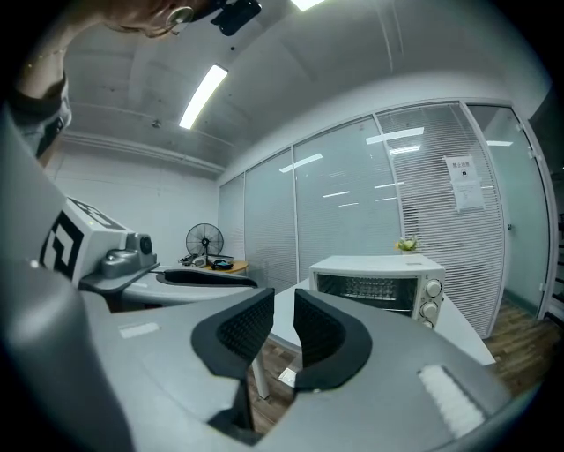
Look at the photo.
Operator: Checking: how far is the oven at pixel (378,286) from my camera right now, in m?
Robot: 0.493 m
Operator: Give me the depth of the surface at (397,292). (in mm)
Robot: 437 mm
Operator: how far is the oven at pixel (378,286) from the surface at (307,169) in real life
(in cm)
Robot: 140.2 cm
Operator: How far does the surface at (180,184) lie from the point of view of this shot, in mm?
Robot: 2524 mm
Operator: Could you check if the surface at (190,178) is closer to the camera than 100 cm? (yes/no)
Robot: No
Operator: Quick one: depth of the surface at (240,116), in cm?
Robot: 222.2 cm
